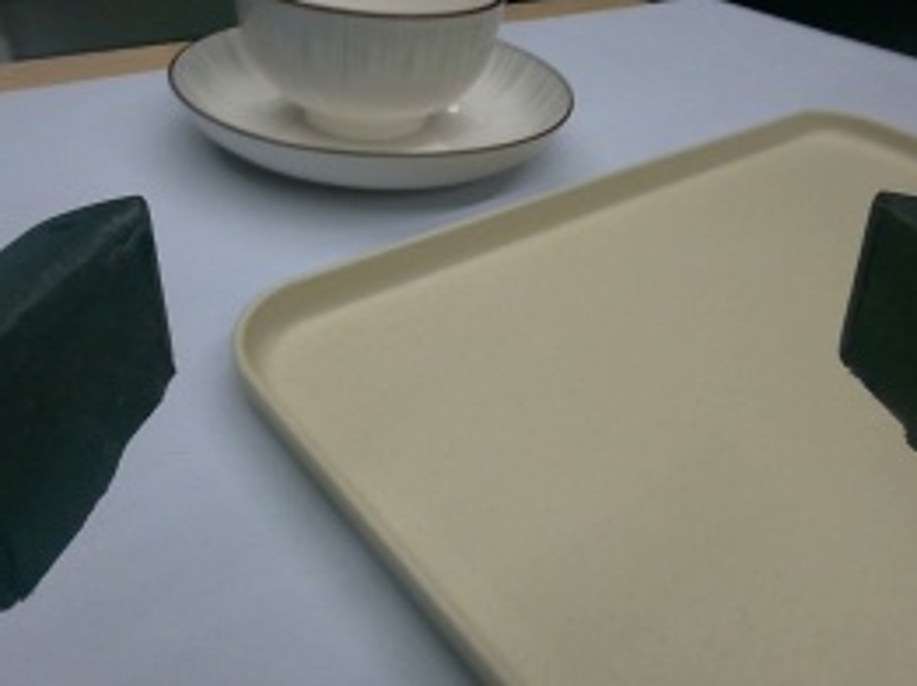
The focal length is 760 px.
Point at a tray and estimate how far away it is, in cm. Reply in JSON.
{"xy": [554, 386], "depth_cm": 22.2}
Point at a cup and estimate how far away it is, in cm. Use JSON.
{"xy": [369, 22], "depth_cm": 28.1}
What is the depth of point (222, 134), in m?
0.290
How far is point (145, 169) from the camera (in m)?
0.313
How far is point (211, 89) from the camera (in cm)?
35.0
